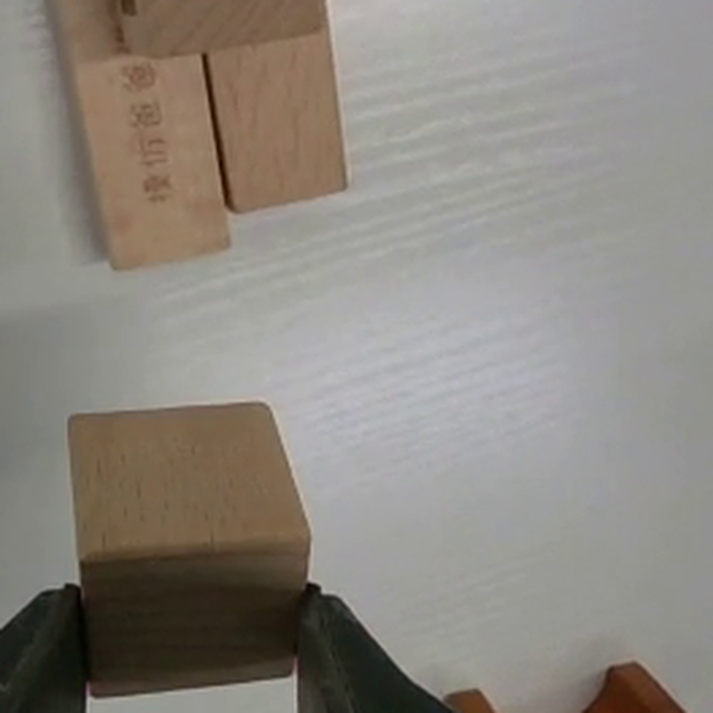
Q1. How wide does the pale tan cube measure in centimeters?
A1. 2.9 cm.

